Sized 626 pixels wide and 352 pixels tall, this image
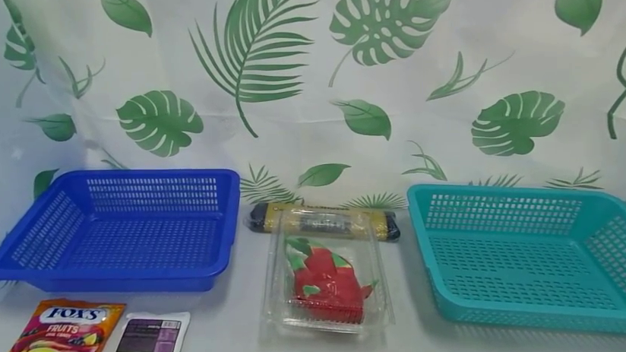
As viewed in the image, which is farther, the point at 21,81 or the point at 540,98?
the point at 540,98

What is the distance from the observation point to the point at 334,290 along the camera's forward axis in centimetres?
50.8

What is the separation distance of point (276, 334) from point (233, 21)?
48.9cm

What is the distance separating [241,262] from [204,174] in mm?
209

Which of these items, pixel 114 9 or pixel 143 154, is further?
pixel 143 154

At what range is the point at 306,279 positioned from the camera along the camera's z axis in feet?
1.707

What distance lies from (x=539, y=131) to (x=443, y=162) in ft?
0.493

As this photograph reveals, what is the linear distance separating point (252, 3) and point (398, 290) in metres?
0.521

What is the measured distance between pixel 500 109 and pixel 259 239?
465mm

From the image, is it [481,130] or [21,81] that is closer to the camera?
[21,81]

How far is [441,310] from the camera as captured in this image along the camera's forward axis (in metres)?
0.584

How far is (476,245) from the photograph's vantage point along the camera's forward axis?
70.2 centimetres

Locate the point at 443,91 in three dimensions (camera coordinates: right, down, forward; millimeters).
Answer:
(190, -137, 561)

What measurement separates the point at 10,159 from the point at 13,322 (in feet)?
0.927

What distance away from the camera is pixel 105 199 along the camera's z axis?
704 mm

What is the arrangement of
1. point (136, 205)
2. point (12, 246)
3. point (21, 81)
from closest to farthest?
point (21, 81)
point (12, 246)
point (136, 205)

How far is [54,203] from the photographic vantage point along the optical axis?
0.618 metres

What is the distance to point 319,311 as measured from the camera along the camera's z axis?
0.505 meters

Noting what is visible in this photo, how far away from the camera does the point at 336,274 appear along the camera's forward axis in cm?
51.9

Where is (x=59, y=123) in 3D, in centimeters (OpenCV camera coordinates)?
(-42.0, -9.5, 56.8)

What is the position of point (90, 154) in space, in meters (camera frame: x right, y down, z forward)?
(-0.441, -0.048, 0.687)

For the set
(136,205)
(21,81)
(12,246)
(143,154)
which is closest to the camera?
(21,81)

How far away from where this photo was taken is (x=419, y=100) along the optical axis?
59.1cm
